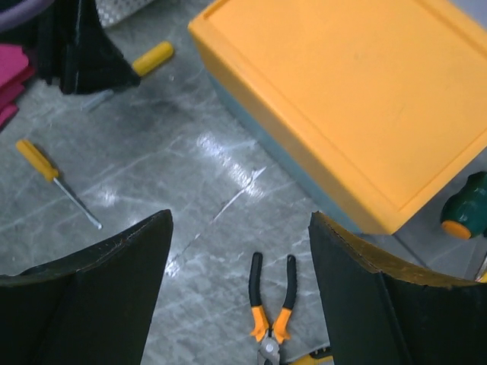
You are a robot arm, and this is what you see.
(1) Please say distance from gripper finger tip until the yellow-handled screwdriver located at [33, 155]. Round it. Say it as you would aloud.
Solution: thirty-seven centimetres
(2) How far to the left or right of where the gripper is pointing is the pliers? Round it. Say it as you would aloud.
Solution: right by three centimetres
